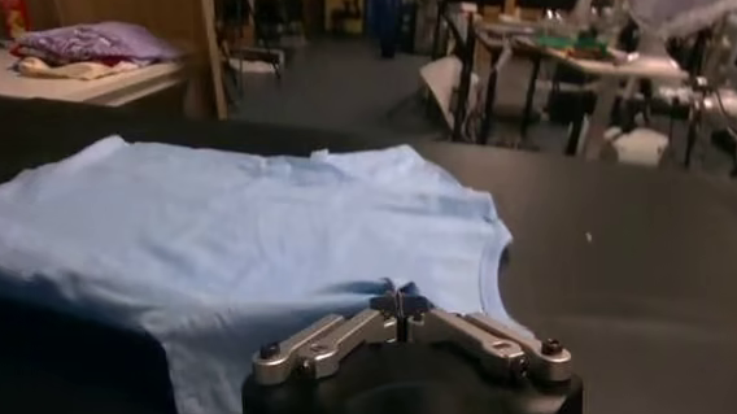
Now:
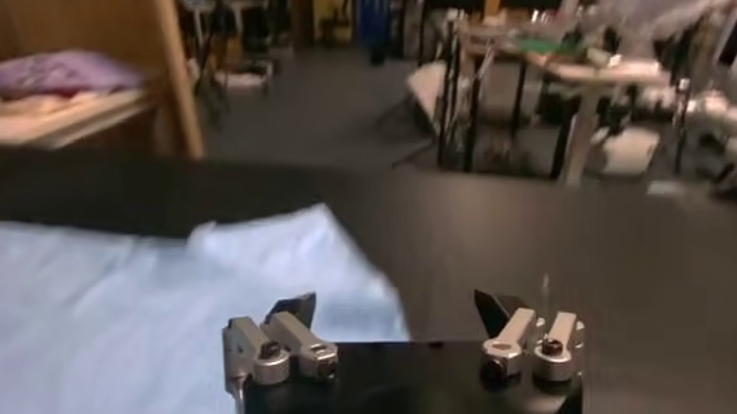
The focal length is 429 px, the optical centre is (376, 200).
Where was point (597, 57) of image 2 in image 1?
[615, 54]
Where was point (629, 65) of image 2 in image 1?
[648, 62]
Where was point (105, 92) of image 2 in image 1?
[145, 63]
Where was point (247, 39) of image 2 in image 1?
[259, 27]
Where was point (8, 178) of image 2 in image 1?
[73, 131]
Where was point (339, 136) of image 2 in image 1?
[351, 125]
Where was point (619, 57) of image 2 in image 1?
[637, 55]
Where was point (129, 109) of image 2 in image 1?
[165, 81]
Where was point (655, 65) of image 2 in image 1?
[673, 63]
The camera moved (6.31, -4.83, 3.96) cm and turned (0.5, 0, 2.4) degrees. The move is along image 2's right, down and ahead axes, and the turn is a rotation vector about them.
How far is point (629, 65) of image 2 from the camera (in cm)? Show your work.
Match in image 1: (648, 62)
Lens distortion: small
With the camera's turn undone = (648, 62) rotated by (-0.5, 0, -2.4) degrees = (641, 55)
Parallax in x = 641 - 629 = 12 px
Pixels from centre = 641 - 376 = 265 px
Depth = (focal length * move right - pixels from centre * move ahead) / parallax = (429 * 6.31 - 265 * 3.96) / 12 = (2706.99 - 1049.4) / 12 = 1657.59 / 12 = 138.1 cm
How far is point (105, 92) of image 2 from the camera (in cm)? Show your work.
Match in image 1: (145, 63)
Lens distortion: small
With the camera's turn undone = (145, 63) rotated by (-0.5, 0, -2.4) degrees = (140, 77)
Parallax in x = 140 - 105 = 35 px
Pixels from centre = 140 - 376 = -236 px
Depth = (focal length * move right - pixels from centre * move ahead) / parallax = (429 * 6.31 - (-236) * 3.96) / 35 = (2706.99 - (-934.56)) / 35 = 3641.55 / 35 = 104.0 cm
